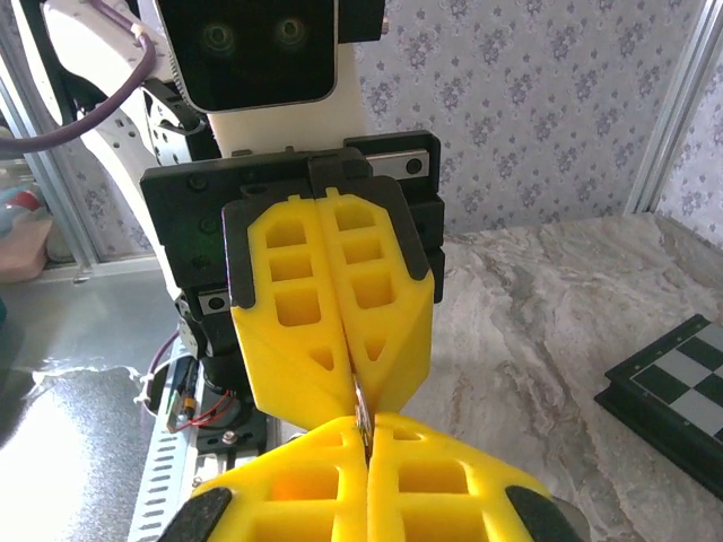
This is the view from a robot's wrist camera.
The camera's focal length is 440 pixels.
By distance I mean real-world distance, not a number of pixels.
How far is it from the point at [235, 145] over to the point at [520, 137]? Answer in a sentence.
The real-world distance between the point at [235, 145] and the point at [520, 137] is approximately 70.5 centimetres.
Need the closer of the point at [196, 416] and the point at [347, 138] to the camera. Answer in a sentence.
Of the point at [196, 416] and the point at [347, 138], the shallower in depth is the point at [347, 138].
depth of the point at [402, 32]
Answer in a sentence.
The depth of the point at [402, 32] is 62.8 centimetres.
